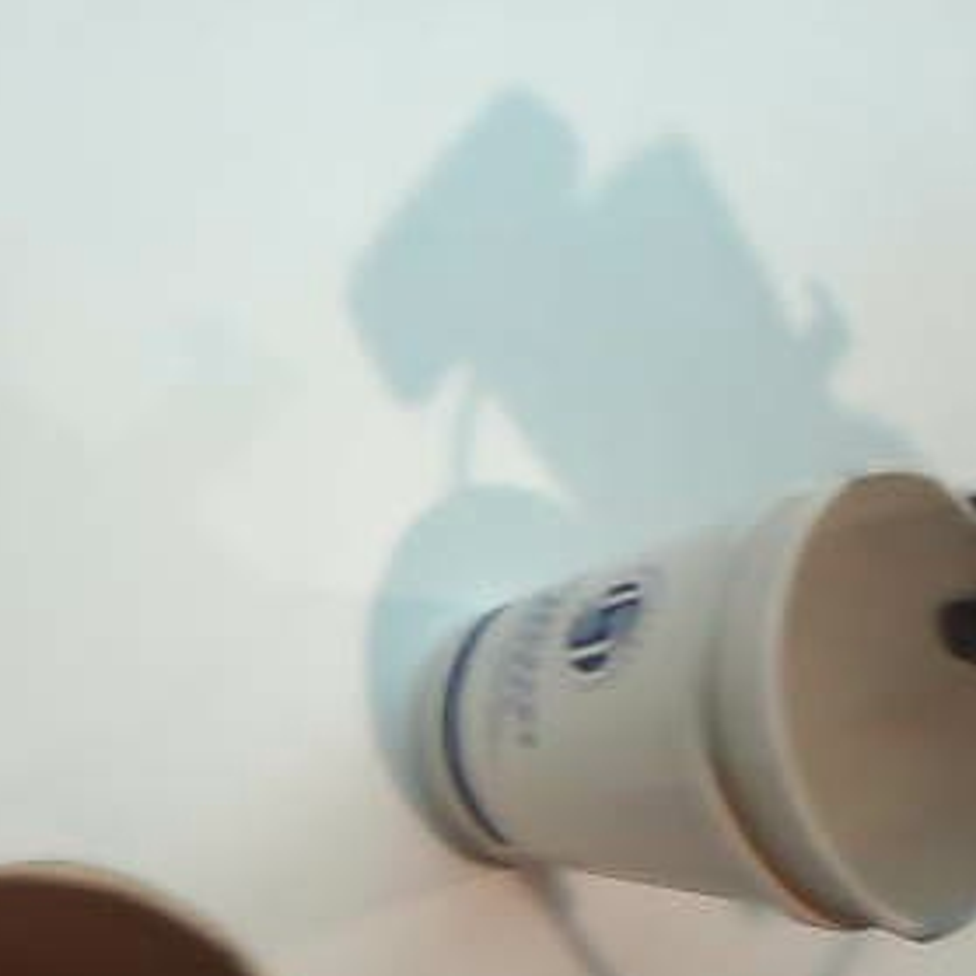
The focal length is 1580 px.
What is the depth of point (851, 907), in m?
0.24
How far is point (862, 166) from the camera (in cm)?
43.0
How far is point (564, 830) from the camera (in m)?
0.28
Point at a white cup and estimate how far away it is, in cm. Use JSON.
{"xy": [736, 715], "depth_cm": 24.2}
